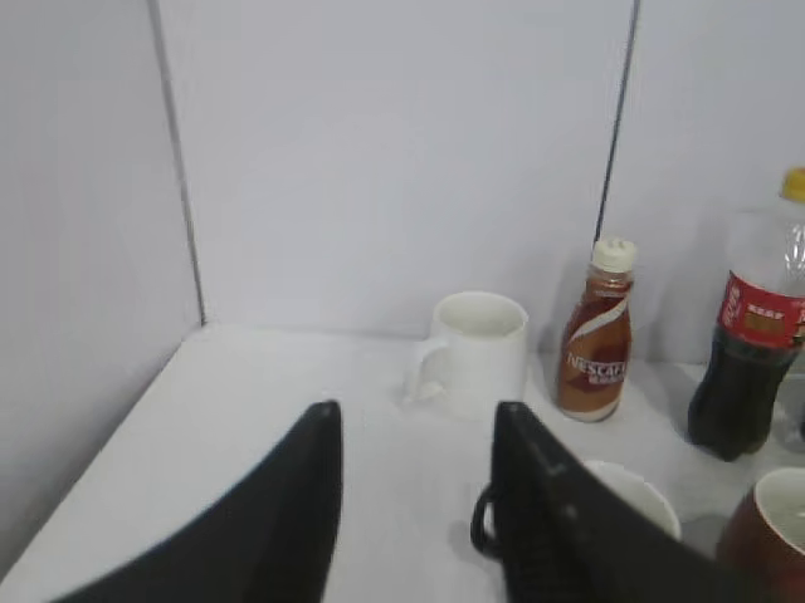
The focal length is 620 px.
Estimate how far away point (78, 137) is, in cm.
46.1
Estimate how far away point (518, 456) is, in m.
0.096
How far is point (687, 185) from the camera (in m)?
0.553
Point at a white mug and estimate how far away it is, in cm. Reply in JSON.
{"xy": [471, 367], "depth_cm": 51.4}
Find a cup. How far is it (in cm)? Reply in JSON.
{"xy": [761, 543], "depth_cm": 35.3}
